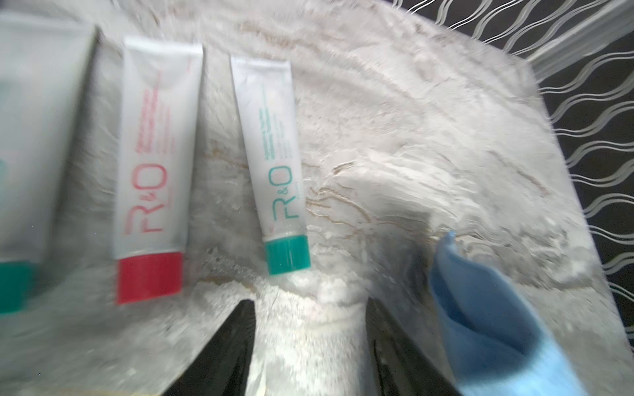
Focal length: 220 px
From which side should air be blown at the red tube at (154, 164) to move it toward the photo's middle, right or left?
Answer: left
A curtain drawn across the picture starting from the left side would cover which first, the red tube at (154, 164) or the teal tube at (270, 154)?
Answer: the red tube
